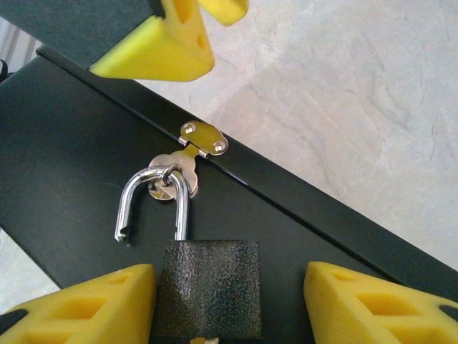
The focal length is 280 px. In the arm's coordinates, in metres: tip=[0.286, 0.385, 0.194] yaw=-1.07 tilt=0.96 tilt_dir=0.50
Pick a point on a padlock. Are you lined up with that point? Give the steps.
Padlock: pixel (207, 287)
Spot straight below the gripper: (230, 279)
Offset right in the picture ≈ -0.007 m
Offset up in the picture ≈ -0.004 m
Picture right, in the arm's axes = (cos(yaw), sin(yaw)) = (cos(-1.07), sin(-1.07)) = (0.480, -0.877)
Picture up, in the arm's axes = (-sin(yaw), cos(yaw)) = (0.877, 0.480)
Move = offset right × picture right + offset up × picture up = -0.007 × (0.480, -0.877) + (-0.004) × (0.877, 0.480) = (-0.007, 0.004) m
New position = tip + move = (0.286, 0.385) + (-0.007, 0.004) = (0.279, 0.389) m
Distance to move = √((-0.007)² + 0.004²) = 0.008 m
Lined up (within 0.02 m)? 0.008 < 0.02, so yes
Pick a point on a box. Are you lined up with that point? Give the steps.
Box: pixel (71, 143)
Spot straight below the gripper: (230, 279)
Offset right in the picture ≈ -0.070 m
Offset up in the picture ≈ 0.058 m
Picture right, in the arm's axes = (cos(yaw), sin(yaw)) = (cos(-1.07), sin(-1.07)) = (0.480, -0.877)
Picture up, in the arm's axes = (-sin(yaw), cos(yaw)) = (0.877, 0.480)
Move = offset right × picture right + offset up × picture up = -0.070 × (0.480, -0.877) + 0.058 × (0.877, 0.480) = (0.017, 0.089) m
New position = tip + move = (0.286, 0.385) + (0.017, 0.089) = (0.303, 0.474) m
Distance to move = √(0.017² + 0.089²) = 0.091 m
Lined up (within 0.02 m)? 0.091 ≥ 0.02, so no
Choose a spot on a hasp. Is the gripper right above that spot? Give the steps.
Hasp: pixel (202, 137)
Spot straight below the gripper: (230, 279)
Offset right in the picture ≈ -0.011 m
Offset up in the picture ≈ 0.055 m
Picture right, in the arm's axes = (cos(yaw), sin(yaw)) = (cos(-1.07), sin(-1.07)) = (0.480, -0.877)
Picture up, in the arm's axes = (-sin(yaw), cos(yaw)) = (0.877, 0.480)
Move = offset right × picture right + offset up × picture up = -0.011 × (0.480, -0.877) + 0.055 × (0.877, 0.480) = (0.043, 0.036) m
New position = tip + move = (0.286, 0.385) + (0.043, 0.036) = (0.329, 0.421) m
Distance to move = √(0.043² + 0.036²) = 0.056 m
Lined up (within 0.02 m)? 0.056 ≥ 0.02, so no
